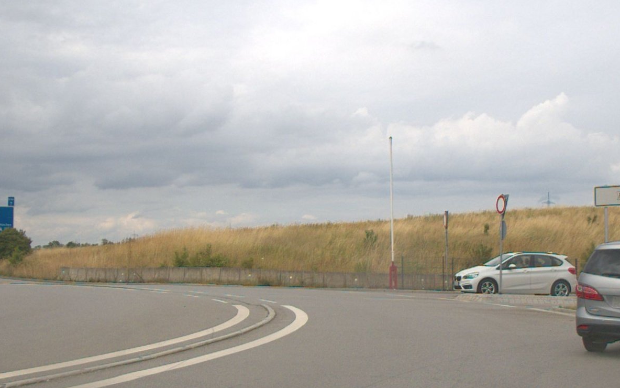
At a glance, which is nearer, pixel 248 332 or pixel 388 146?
pixel 248 332

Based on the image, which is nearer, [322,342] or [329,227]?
[322,342]

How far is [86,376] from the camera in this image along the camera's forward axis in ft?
30.7

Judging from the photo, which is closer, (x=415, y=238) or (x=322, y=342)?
(x=322, y=342)

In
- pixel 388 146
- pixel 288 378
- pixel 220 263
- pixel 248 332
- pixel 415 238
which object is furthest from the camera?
pixel 415 238

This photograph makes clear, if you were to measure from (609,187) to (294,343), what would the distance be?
11780 millimetres

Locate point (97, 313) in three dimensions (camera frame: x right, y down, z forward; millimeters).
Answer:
(-4561, 2434, 18044)

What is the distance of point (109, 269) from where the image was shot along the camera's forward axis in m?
47.3

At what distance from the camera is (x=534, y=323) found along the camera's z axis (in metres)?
17.3

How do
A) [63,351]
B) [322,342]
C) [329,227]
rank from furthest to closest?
[329,227], [322,342], [63,351]

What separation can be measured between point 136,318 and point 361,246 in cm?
2976

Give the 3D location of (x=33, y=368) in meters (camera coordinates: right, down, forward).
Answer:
(-3.28, 1.97, 9.93)

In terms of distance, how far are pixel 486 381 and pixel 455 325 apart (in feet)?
25.4

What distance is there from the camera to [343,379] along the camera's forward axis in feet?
30.9

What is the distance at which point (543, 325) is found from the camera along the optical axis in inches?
671

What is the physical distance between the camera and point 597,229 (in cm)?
4941

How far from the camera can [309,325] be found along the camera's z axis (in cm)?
1591

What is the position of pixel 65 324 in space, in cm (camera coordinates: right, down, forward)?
(-449, 228, 1542)

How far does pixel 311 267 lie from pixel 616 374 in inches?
1279

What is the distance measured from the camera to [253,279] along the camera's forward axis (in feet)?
130

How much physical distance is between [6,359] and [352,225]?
138 feet

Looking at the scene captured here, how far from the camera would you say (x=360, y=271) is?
4004cm

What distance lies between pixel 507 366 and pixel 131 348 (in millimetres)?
5157
